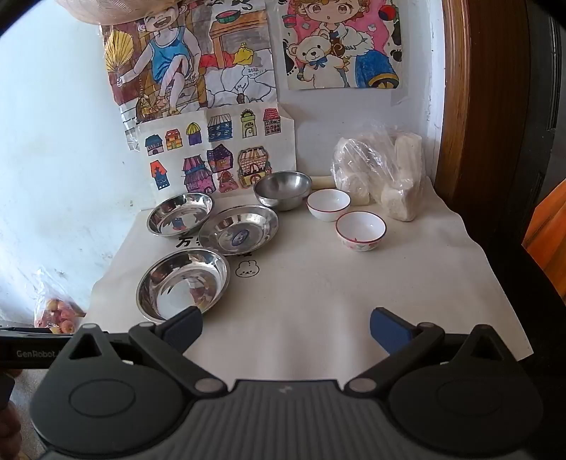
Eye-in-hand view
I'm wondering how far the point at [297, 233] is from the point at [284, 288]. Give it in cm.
13.6 cm

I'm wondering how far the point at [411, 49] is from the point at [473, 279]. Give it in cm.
50.4 cm

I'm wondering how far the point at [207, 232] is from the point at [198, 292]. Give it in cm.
14.9 cm

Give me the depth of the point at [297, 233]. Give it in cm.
50.0 cm

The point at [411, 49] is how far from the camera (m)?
0.420 m

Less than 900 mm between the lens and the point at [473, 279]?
yes

